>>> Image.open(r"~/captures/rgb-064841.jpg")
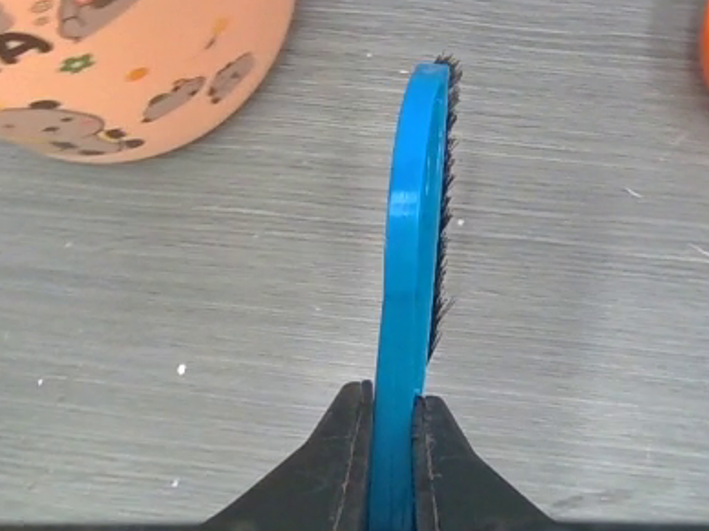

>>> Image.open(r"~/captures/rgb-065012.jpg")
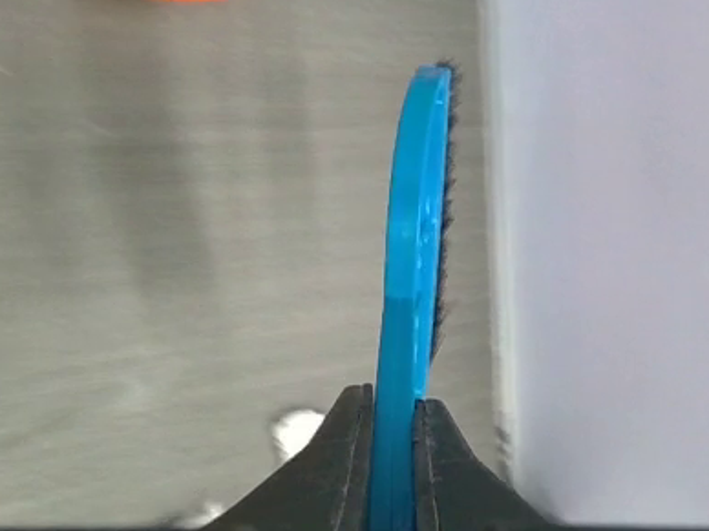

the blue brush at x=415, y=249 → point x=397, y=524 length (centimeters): 5.3
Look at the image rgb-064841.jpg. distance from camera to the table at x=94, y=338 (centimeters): 40.5
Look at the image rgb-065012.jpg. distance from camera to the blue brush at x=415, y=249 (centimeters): 13.7
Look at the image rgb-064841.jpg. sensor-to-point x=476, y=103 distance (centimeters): 39.8
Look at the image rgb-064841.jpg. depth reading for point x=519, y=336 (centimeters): 37.9
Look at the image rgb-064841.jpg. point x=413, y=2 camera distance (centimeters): 40.9
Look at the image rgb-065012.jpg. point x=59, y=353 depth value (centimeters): 34.8
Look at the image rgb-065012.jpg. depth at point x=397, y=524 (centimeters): 10.6
